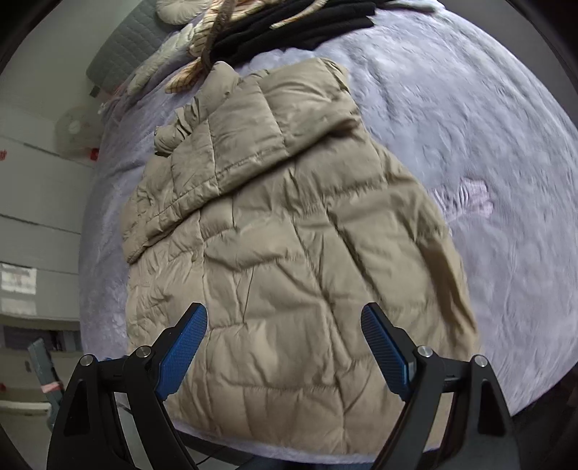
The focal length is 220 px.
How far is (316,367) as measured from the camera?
0.163 m

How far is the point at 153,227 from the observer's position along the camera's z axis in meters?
0.335

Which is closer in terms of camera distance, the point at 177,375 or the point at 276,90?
the point at 177,375

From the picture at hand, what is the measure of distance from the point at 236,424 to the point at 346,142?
323mm

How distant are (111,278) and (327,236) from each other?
565mm

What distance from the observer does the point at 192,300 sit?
25.9 cm

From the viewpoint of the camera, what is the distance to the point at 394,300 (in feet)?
0.503

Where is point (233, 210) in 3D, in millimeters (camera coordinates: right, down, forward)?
(-61, -43, 270)

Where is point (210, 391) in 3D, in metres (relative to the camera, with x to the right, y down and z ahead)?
(-0.085, 0.169, 0.208)

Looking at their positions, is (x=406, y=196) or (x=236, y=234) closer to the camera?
(x=406, y=196)

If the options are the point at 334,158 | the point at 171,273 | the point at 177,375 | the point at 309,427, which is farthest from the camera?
the point at 171,273

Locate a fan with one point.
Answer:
(74,129)

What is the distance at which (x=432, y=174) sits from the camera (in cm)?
18.7

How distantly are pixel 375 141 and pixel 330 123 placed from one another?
54 millimetres

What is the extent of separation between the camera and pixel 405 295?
0.152 metres

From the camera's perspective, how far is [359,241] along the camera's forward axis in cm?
18.3

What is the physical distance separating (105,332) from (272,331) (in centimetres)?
57.9

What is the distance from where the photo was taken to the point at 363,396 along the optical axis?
0.440ft
